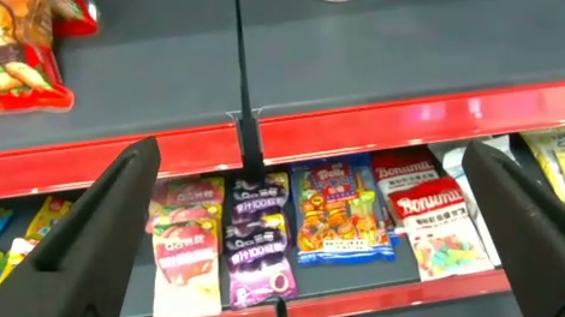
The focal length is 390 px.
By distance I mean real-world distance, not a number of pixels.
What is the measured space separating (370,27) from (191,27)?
0.191m

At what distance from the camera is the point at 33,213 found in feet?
3.077

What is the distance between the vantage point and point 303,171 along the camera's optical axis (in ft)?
2.506

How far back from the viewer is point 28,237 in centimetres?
85.7

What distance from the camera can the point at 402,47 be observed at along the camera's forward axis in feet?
1.222

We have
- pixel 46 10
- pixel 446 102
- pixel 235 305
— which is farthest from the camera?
pixel 235 305

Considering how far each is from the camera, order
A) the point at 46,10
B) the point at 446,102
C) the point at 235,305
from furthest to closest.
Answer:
the point at 235,305
the point at 46,10
the point at 446,102

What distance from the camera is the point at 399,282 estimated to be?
25.15 inches

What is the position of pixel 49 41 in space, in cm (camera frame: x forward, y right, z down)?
(39.4, -23.3, -11.7)

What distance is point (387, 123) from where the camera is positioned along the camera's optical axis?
329 mm

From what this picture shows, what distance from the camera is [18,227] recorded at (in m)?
0.910

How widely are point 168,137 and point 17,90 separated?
15.7 cm

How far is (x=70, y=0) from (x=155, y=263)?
0.459 m

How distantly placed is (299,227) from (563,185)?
0.503 meters

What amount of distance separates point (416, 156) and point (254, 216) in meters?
0.344

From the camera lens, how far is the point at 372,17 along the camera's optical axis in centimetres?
41.3

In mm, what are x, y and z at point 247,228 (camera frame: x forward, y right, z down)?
(711, -64, 129)

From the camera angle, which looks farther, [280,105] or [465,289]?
[465,289]

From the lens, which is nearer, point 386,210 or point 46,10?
point 46,10

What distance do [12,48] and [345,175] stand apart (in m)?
0.552

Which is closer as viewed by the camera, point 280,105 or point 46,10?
point 280,105

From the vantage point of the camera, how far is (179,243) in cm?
68.4

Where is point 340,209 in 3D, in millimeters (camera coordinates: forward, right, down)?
(697, 105, 92)
